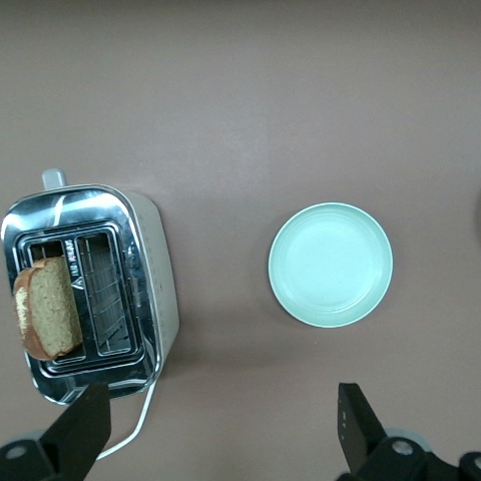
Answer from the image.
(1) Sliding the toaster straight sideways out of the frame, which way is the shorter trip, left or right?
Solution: left
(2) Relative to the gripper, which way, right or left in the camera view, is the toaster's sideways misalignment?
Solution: left
